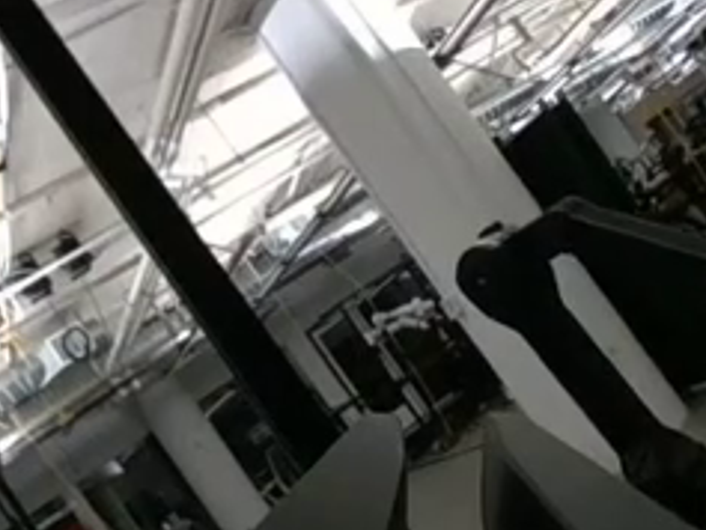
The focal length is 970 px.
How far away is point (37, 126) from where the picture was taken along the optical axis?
4.221 meters

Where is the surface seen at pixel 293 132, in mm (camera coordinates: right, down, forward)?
(-334, -740, 5426)

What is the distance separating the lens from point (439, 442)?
16.860 feet

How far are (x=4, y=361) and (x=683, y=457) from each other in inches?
190.32

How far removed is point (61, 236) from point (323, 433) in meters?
4.780

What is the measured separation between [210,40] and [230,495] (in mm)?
2308

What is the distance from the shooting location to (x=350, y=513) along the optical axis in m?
0.079

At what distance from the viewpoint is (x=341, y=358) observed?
5.259 meters

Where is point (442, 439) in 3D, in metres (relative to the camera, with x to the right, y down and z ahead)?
(0.477, 0.932, 5.148)

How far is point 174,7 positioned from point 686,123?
2.790 meters

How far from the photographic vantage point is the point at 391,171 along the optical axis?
4.201 m

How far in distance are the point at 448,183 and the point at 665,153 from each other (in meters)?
1.694

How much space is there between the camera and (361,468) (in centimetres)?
8.9

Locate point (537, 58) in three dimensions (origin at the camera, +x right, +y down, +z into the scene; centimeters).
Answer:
(101.9, -114.2, 534.9)

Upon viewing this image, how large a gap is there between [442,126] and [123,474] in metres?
2.437

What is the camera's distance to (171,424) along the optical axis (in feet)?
16.658

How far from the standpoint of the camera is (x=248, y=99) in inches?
210.90

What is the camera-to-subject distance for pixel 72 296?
17.305ft
